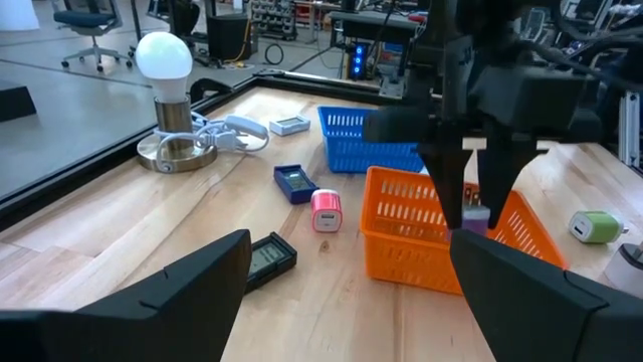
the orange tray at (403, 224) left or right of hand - Right
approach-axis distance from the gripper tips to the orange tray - 204mm
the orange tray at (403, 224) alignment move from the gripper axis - 70mm to the right and 98mm down
